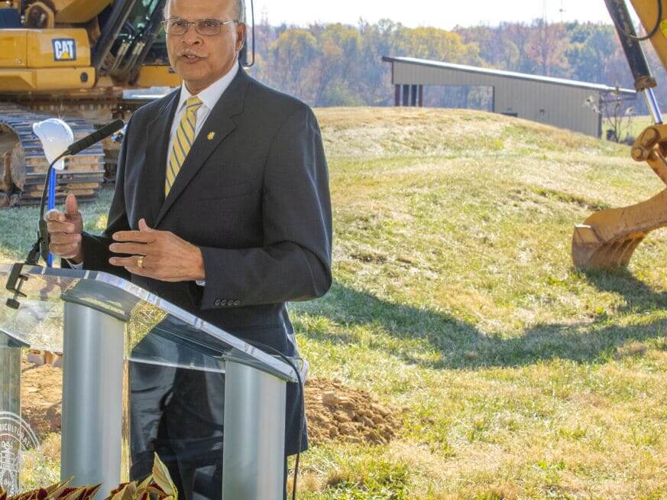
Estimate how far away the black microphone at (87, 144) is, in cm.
285.2
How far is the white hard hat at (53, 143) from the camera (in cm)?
678.1
